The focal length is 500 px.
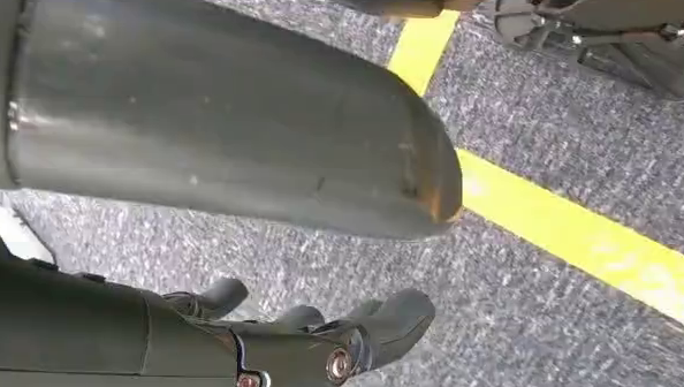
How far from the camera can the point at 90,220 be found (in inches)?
43.22

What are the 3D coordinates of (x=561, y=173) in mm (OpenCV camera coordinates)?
(258, -23, 615)

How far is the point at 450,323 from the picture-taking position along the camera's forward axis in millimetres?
702

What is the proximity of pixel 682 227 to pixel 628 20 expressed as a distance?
0.316 m

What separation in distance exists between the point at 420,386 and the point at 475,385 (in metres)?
0.081

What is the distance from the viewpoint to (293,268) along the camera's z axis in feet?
2.713

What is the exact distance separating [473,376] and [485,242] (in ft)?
0.619

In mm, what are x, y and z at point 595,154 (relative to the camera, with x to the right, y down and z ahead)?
(288, -43, 595)

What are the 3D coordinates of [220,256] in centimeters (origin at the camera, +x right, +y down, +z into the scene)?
(-22.6, 11.6, 90.4)

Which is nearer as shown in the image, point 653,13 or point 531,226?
point 653,13

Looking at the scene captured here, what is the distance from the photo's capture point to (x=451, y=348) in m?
0.705

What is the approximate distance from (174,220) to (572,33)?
2.409ft

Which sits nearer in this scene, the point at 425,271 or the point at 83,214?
the point at 425,271

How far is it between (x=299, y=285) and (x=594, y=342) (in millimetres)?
427

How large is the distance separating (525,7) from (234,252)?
0.595 metres

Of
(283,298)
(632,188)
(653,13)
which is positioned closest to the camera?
(653,13)

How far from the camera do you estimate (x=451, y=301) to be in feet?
2.288

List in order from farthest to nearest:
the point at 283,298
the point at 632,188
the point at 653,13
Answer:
the point at 283,298
the point at 632,188
the point at 653,13

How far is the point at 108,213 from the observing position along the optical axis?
3.470ft

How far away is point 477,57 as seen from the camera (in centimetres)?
64.5

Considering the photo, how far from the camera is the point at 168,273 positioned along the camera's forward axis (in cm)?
98.5

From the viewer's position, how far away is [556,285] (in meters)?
0.628

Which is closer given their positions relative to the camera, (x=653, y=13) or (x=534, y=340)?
(x=653, y=13)
